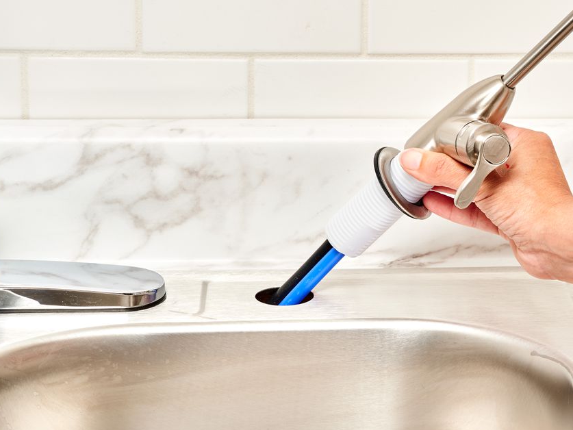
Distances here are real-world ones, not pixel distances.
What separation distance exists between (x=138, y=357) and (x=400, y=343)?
7.5 inches

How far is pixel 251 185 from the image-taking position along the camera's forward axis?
2.39ft

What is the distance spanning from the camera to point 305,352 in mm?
608

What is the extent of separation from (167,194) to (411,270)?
223 millimetres

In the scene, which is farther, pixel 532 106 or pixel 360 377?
pixel 532 106

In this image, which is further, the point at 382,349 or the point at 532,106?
the point at 532,106

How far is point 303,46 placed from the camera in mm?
749

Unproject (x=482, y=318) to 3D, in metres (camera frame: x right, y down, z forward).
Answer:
(0.15, 0.08, 0.62)

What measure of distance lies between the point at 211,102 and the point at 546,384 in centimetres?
38

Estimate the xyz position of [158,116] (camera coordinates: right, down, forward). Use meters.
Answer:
(-0.12, -0.09, 0.76)

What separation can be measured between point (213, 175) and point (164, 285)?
0.37ft

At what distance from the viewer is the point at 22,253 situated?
732 mm

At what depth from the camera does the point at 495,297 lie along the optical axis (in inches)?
25.9

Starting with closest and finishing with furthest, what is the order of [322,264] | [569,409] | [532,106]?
[569,409] → [322,264] → [532,106]

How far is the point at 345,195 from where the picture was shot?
73cm

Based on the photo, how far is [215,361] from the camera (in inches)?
23.8

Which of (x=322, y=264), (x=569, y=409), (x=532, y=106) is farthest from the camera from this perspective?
(x=532, y=106)

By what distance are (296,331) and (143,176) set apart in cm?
21

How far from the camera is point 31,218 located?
724mm

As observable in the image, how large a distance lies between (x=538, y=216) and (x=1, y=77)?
0.48 metres

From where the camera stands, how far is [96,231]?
2.40ft

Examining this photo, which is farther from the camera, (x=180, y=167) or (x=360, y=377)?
(x=180, y=167)

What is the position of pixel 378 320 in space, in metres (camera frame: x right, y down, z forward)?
(0.07, 0.08, 0.61)
